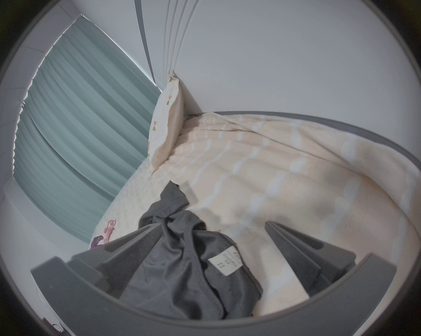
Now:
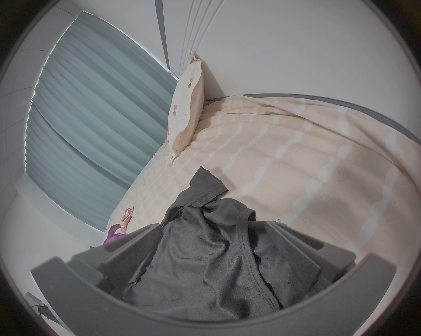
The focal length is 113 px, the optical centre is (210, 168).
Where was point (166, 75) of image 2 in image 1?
[152, 88]
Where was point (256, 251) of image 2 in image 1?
[202, 258]
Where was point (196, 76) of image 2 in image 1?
[174, 94]
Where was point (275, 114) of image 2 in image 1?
[240, 130]
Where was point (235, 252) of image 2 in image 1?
[186, 258]
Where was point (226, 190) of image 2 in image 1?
[187, 203]
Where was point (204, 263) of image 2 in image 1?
[165, 268]
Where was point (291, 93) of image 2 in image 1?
[252, 111]
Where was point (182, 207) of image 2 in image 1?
[151, 217]
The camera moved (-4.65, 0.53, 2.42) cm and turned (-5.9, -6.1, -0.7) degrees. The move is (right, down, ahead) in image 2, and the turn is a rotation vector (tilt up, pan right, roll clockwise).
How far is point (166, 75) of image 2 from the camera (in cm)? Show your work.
Same point in image 1: (152, 88)
Lens distortion: too large to triangulate
Depth ≈ 102.0 cm
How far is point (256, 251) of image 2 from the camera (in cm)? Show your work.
Same point in image 1: (202, 258)
Lens distortion: too large to triangulate
Depth ≈ 9.8 cm
